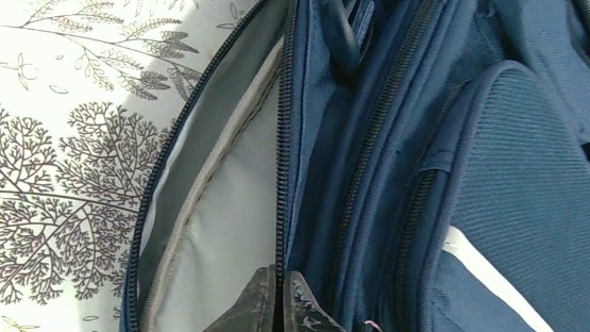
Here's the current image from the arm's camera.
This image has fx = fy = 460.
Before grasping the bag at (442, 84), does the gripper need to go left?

no

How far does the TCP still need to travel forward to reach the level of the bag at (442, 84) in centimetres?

approx. 7.4 cm

